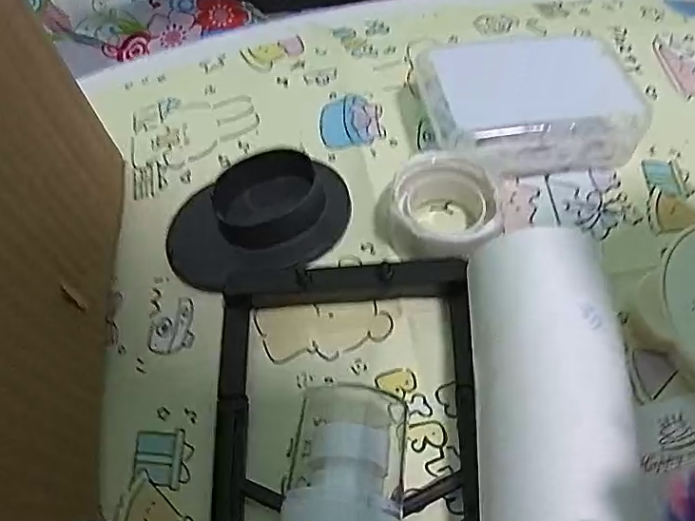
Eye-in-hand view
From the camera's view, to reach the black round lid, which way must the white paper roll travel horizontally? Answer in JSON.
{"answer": "left"}

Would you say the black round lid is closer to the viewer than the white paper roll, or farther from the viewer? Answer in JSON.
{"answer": "farther"}

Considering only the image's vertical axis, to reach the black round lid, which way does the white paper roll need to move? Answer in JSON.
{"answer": "up"}

